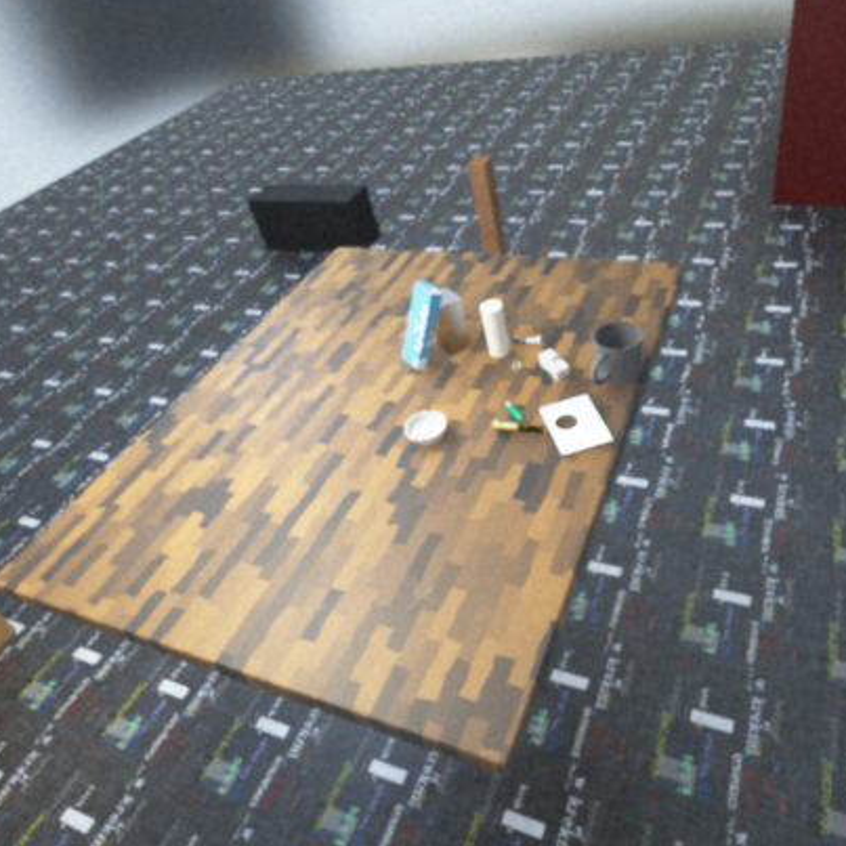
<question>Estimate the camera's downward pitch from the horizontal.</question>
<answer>40 degrees.</answer>
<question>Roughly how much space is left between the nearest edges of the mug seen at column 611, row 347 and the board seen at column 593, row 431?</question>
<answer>19 millimeters.</answer>
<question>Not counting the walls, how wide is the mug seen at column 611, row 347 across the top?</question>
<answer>68 millimeters.</answer>
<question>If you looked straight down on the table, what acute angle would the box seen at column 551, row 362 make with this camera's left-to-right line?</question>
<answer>68 degrees.</answer>
